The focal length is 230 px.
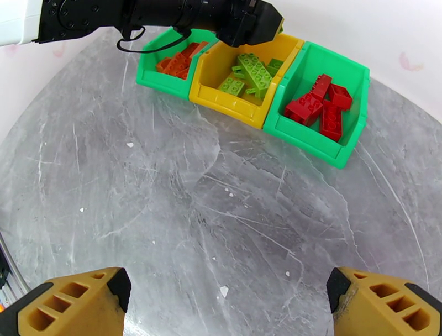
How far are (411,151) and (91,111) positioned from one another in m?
0.608

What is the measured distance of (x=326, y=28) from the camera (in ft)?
1.312

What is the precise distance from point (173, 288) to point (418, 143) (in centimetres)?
48.1

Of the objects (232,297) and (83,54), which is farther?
(83,54)

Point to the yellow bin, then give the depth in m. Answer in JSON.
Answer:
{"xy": [226, 105], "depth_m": 0.315}

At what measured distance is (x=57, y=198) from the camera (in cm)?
29.9

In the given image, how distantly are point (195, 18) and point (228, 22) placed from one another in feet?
0.133

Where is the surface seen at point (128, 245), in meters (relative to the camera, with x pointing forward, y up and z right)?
(0.267, -0.098, -0.127)

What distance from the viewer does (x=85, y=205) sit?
29.4 cm

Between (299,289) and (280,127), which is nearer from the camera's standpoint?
(299,289)

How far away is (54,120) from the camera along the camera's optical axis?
0.384 metres

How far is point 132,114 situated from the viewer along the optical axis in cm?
36.8

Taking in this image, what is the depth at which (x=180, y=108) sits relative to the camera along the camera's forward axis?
367 millimetres

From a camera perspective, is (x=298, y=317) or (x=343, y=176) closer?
(x=298, y=317)

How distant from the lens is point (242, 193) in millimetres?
295

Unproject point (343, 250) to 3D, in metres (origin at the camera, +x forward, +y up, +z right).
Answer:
(0.251, -0.103, 0.147)

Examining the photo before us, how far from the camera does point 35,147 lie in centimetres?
35.4

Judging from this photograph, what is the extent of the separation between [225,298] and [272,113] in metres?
0.233
